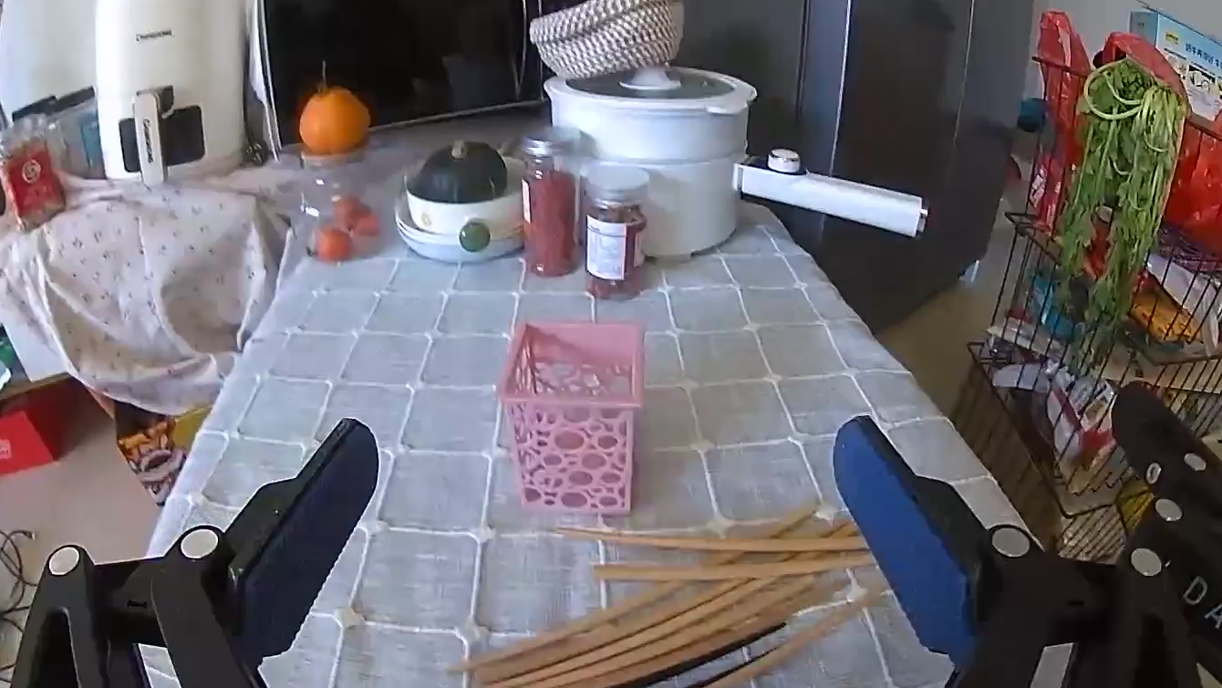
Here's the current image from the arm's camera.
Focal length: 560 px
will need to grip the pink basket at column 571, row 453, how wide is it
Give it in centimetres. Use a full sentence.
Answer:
To grasp the pink basket at column 571, row 453, the gripper must open about 6.7 cm.
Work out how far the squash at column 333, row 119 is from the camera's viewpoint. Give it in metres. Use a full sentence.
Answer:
The z-distance from the camera to the squash at column 333, row 119 is 0.535 m.
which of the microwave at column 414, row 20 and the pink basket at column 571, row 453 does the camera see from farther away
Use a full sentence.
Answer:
Looking at the microwave at column 414, row 20 and the pink basket at column 571, row 453, the one further back is the microwave.
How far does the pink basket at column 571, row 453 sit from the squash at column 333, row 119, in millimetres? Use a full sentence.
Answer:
Taking depth into account, the squash at column 333, row 119 and the pink basket at column 571, row 453 are 446 mm apart.
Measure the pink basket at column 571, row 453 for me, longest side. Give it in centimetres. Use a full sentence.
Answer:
The real-world length of the pink basket at column 571, row 453 comes to approximately 11.6 cm.
